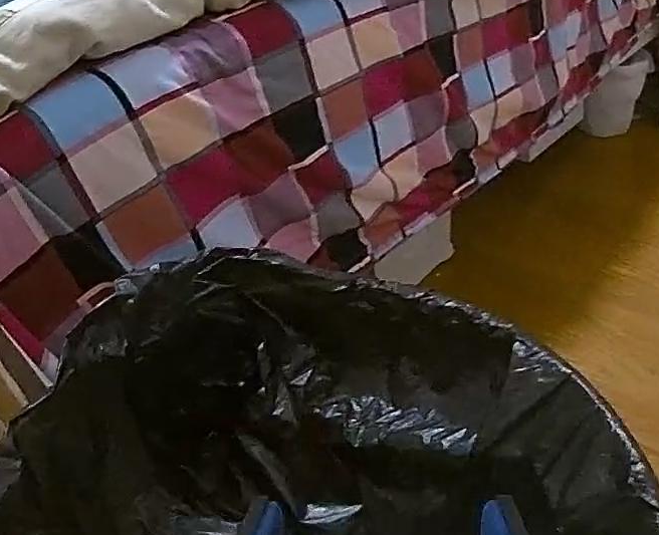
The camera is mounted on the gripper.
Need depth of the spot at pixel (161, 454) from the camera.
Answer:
Maybe 11.4 inches.
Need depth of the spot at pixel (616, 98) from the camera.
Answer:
Maybe 54.4 inches.
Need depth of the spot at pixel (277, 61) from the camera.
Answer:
Maybe 22.8 inches.
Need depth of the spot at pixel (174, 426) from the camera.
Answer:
Maybe 11.5 inches.
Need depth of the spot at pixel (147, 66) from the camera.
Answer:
Maybe 19.2 inches.
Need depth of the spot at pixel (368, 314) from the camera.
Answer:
Maybe 10.8 inches.
